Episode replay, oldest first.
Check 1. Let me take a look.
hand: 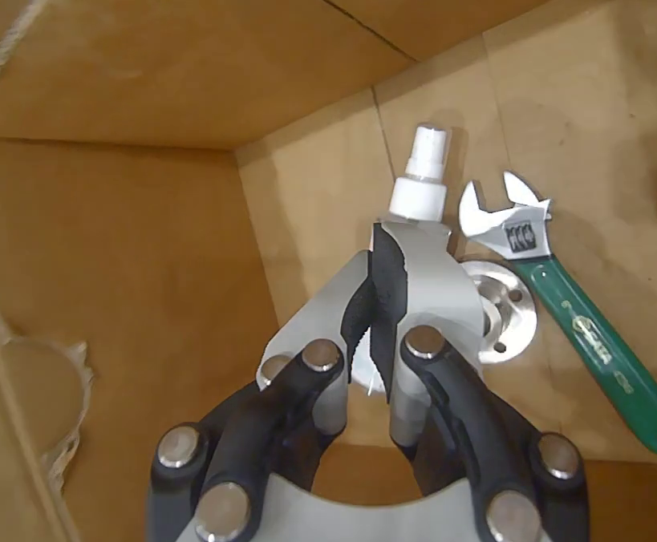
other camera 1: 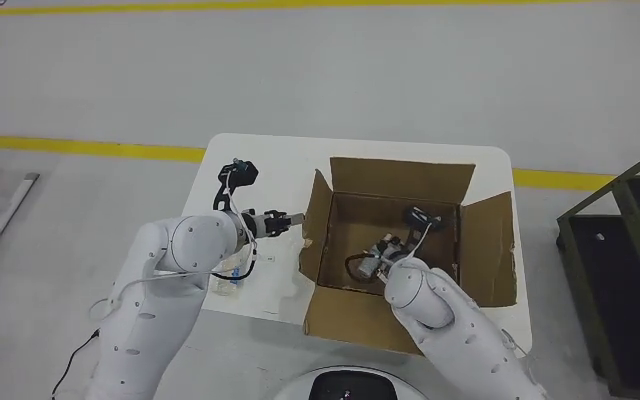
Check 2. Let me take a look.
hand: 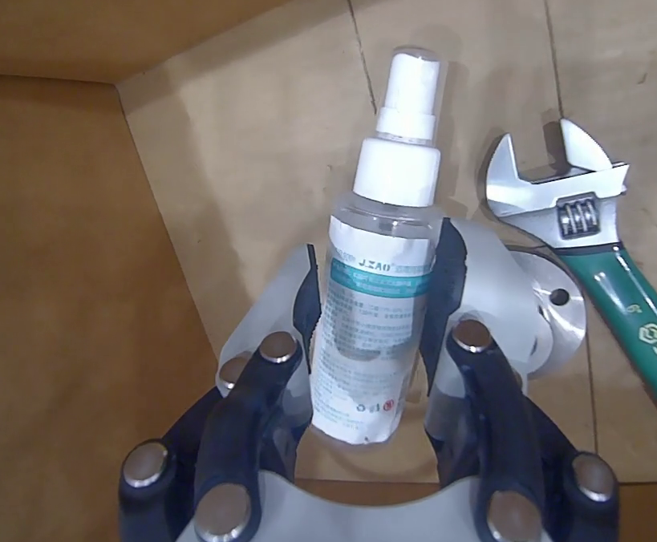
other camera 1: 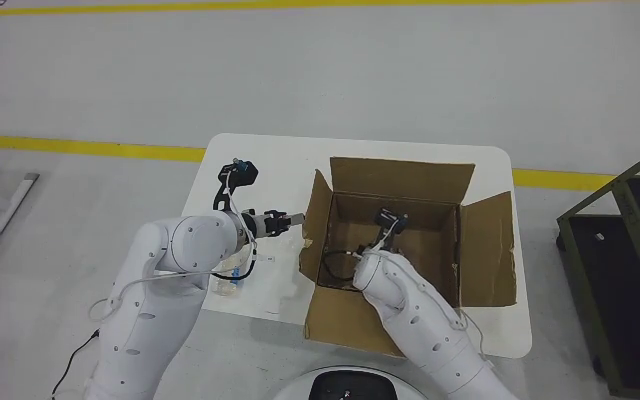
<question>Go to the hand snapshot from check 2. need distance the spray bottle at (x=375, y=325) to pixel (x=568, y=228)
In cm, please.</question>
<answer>It's about 7.0 centimeters.</answer>
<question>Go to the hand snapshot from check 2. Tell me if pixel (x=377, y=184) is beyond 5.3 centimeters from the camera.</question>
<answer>yep</answer>
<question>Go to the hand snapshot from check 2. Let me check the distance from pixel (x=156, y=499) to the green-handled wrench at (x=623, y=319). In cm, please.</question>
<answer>Roughly 13.7 centimeters in a straight line.</answer>
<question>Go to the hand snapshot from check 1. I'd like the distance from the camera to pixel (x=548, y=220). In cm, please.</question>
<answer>Somewhere near 15.8 centimeters.</answer>
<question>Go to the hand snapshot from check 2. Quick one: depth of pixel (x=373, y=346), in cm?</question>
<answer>Looks like 11.6 centimeters.</answer>
